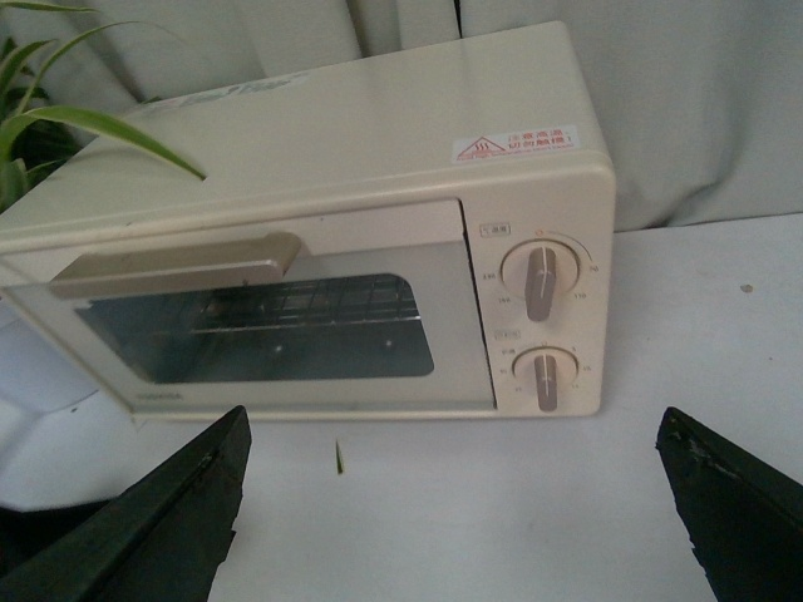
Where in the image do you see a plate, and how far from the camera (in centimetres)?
can't see any plate
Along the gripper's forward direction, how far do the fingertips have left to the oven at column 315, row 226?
around 14.4 cm
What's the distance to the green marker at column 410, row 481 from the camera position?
not visible
